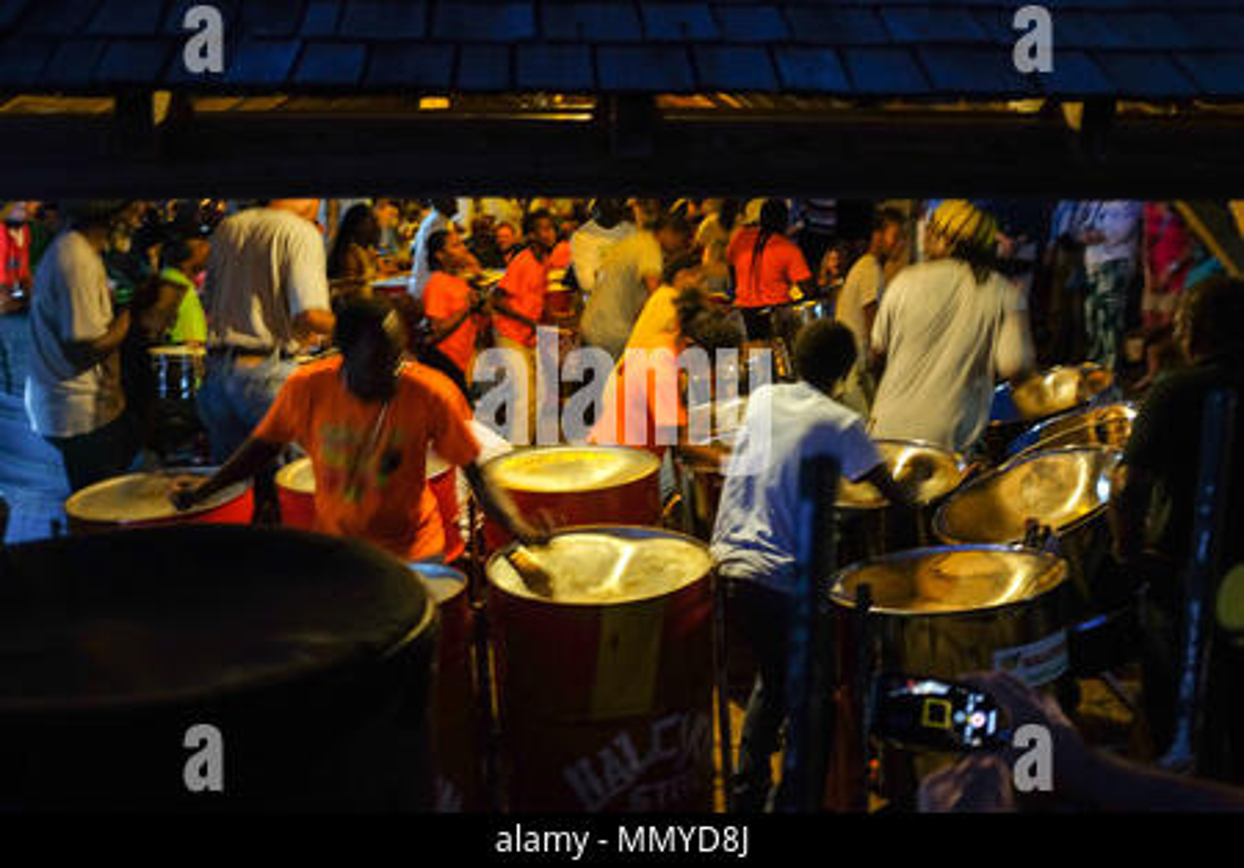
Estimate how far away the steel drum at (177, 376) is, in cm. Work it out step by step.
Opposite edges: (149, 354), (205, 354)
Real size ≈ 29.4 cm
Size in pixels = 205 - 149 = 56 px
Focal length ≈ 1170 px
Depth = focal length × real size / size in pixels = 1170 × 29.4 / 56 = 614.2 cm
